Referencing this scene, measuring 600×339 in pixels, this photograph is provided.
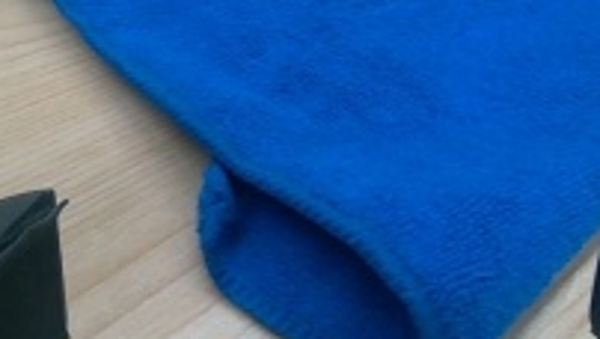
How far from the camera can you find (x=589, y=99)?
188 mm

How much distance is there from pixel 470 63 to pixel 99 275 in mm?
122

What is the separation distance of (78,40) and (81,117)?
3.2cm

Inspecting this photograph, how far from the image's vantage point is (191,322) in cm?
14.2

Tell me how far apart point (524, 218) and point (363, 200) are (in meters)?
0.039

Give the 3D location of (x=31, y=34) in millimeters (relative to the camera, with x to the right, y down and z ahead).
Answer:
(-83, -42, 194)

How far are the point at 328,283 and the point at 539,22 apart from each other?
11.7cm

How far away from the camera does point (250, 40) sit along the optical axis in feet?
0.643

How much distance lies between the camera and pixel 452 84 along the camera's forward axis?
190mm

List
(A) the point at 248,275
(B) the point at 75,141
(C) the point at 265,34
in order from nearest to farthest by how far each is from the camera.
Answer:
(A) the point at 248,275
(B) the point at 75,141
(C) the point at 265,34

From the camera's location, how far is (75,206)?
0.158 metres

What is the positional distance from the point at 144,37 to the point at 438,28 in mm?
91

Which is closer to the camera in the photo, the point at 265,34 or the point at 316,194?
the point at 316,194

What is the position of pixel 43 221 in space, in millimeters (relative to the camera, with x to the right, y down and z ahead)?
(-36, 7, 87)

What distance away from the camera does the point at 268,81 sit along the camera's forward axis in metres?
0.186

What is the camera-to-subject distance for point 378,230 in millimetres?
150

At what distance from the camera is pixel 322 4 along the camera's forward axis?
0.208 m

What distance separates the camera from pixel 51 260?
0.295 feet

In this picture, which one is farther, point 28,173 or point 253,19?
point 253,19

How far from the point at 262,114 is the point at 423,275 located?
63mm

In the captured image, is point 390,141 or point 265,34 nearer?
point 390,141

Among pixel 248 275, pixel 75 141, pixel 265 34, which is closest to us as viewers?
pixel 248 275

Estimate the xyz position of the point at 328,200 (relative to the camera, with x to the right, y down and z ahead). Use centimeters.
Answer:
(0.6, 0.7, 15.4)
